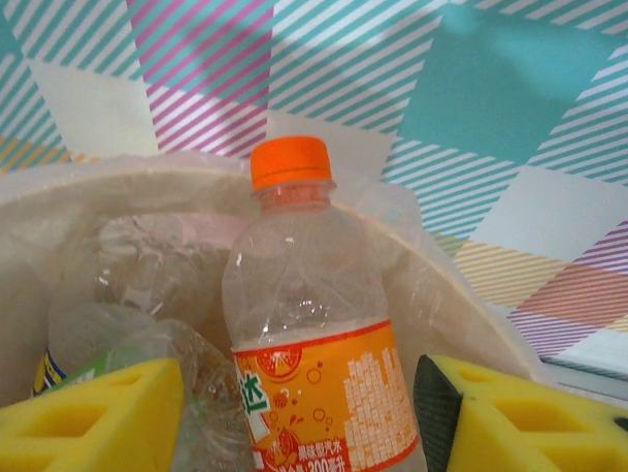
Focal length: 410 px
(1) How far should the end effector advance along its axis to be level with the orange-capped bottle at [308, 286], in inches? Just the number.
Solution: 1.4
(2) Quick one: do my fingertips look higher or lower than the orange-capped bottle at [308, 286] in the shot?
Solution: lower
